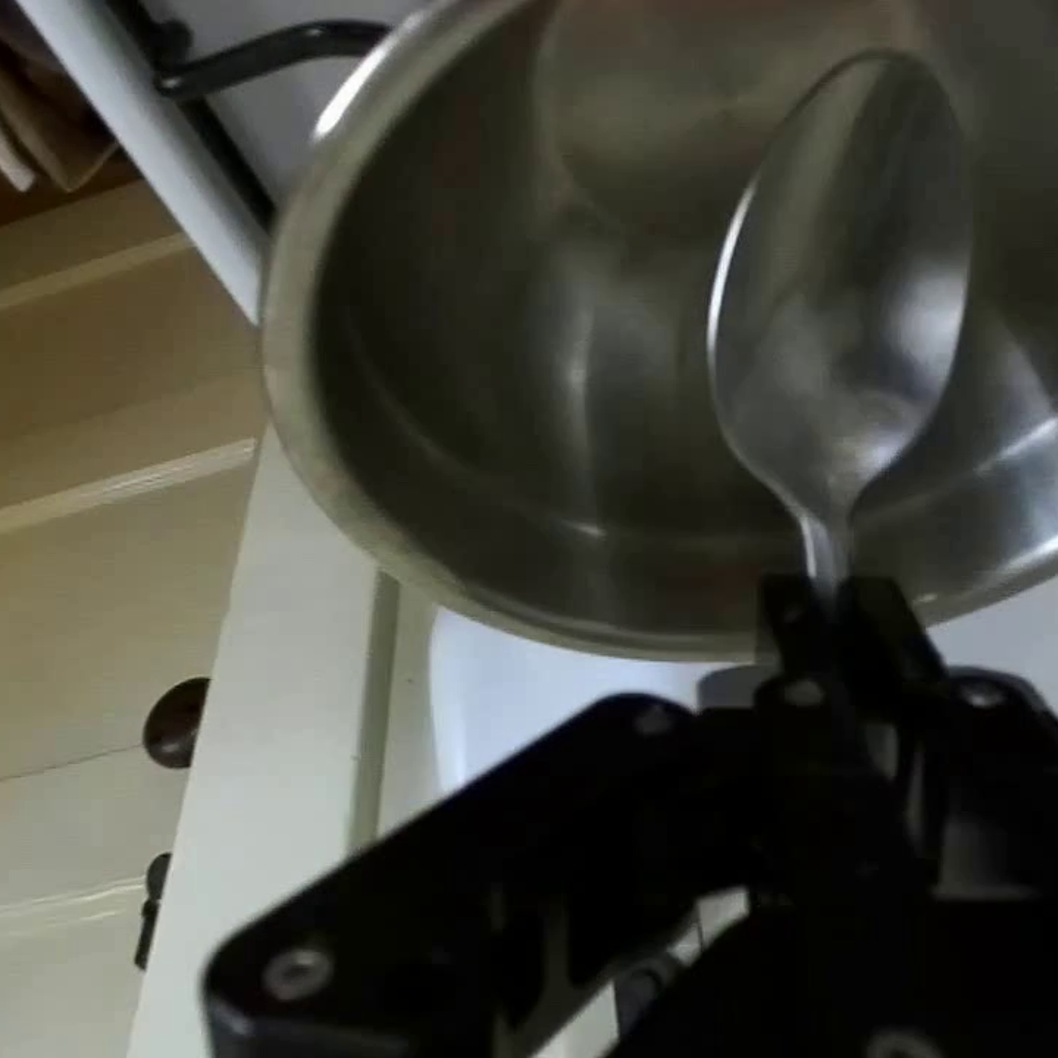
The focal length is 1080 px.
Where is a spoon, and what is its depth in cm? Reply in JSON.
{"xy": [838, 284], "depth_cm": 17.4}
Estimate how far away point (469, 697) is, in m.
0.365
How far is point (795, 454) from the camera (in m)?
0.177
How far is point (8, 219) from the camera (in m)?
1.273
